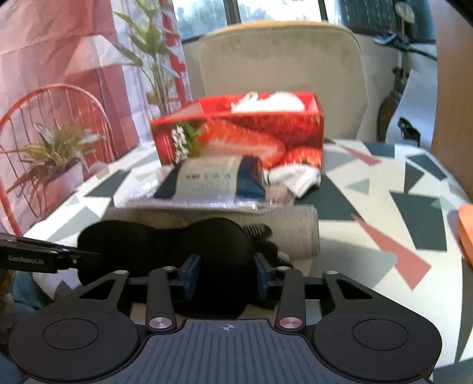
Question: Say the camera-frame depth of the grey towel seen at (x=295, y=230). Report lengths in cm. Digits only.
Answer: 20.8

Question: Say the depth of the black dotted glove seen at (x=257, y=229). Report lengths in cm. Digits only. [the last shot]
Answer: 21.7

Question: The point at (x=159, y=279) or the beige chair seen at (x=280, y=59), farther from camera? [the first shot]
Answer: beige chair seen at (x=280, y=59)

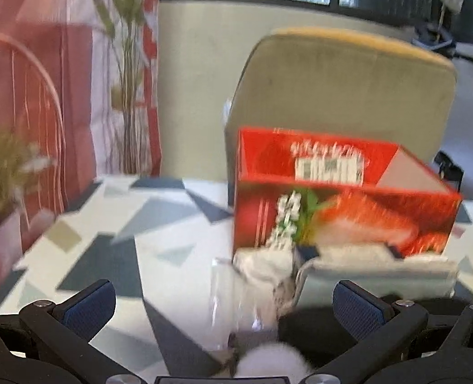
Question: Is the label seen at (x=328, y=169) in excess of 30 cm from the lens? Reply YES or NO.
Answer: YES

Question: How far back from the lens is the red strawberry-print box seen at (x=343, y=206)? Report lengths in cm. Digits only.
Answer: 39.0

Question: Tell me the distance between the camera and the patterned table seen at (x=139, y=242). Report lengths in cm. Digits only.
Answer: 47.0

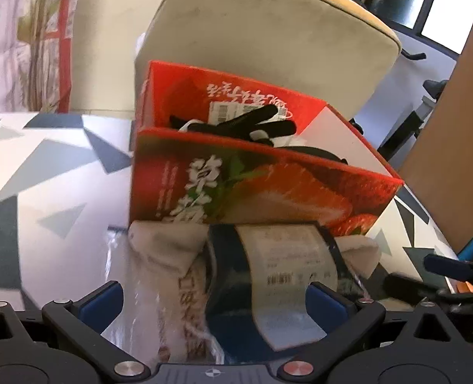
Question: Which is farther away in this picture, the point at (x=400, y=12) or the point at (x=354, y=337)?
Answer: point at (x=400, y=12)

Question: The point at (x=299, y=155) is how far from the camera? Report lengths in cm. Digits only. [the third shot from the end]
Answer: 32.6

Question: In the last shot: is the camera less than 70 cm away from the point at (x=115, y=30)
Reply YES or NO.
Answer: NO

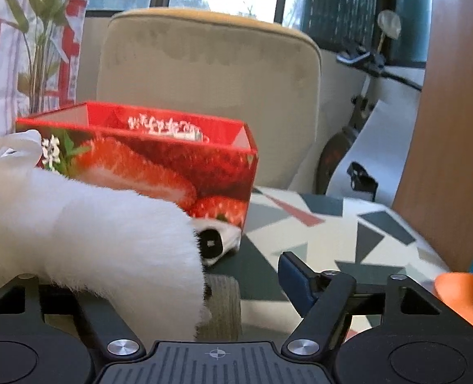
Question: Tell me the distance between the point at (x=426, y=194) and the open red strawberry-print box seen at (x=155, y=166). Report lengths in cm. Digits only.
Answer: 55.3

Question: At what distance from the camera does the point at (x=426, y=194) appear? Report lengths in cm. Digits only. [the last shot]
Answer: 56.5

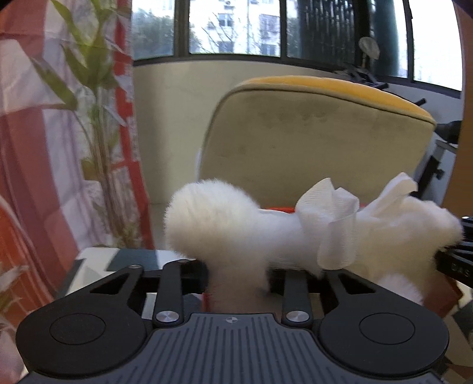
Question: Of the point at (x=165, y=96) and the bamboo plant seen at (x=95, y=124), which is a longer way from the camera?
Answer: point at (x=165, y=96)

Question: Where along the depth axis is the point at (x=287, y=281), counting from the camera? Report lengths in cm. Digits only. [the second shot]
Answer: 38.5

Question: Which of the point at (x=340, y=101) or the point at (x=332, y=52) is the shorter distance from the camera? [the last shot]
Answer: point at (x=340, y=101)

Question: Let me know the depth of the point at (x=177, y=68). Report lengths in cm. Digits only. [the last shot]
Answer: 120.9

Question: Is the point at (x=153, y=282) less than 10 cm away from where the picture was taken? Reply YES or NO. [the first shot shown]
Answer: YES

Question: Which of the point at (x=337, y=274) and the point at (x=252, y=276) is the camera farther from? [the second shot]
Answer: point at (x=252, y=276)

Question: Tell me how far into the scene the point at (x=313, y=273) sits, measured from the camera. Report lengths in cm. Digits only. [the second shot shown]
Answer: 28.0

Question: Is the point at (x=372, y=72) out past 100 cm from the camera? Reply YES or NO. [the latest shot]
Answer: YES

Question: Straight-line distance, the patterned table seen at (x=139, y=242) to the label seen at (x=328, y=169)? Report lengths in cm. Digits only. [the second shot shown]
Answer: 35.4

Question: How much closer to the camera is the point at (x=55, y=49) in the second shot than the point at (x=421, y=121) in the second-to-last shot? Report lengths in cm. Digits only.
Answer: 15.2

